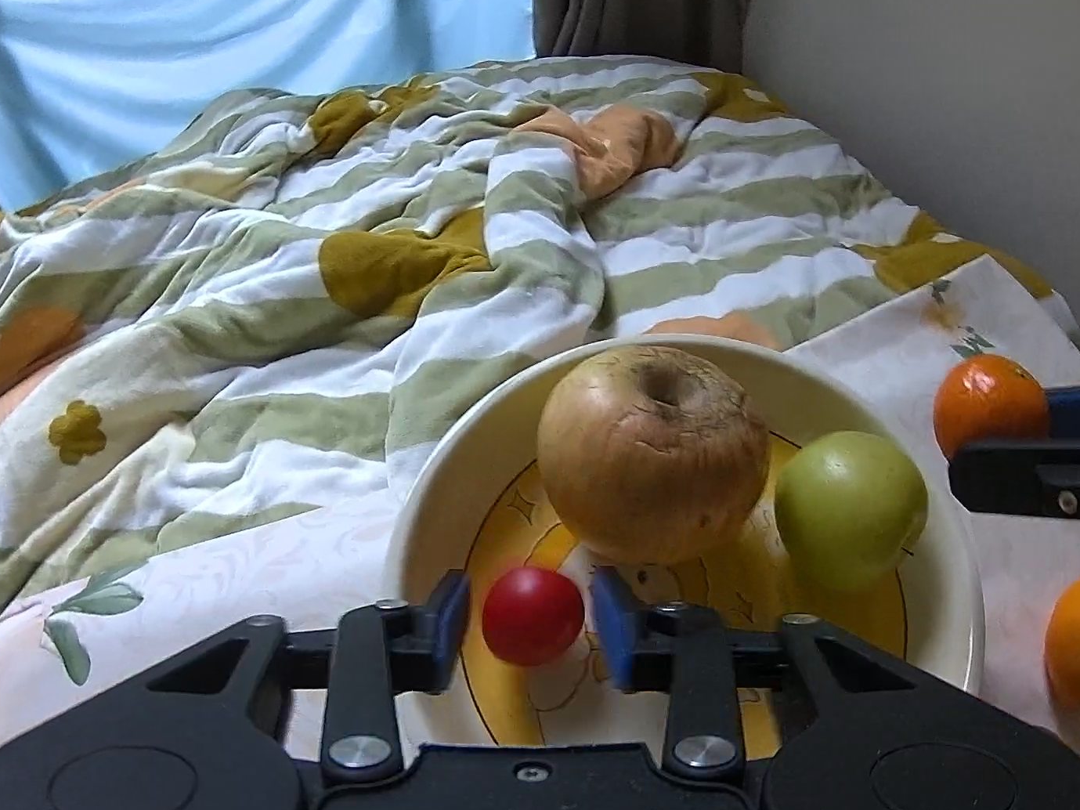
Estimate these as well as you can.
Give me the width of the small red fruit seen at (533, 609), please. Roughly is fine.
Answer: 29 millimeters
Tell me the distance from the viewpoint to the small red fruit seen at (533, 609). Roughly is fine.
Answer: 163 millimeters
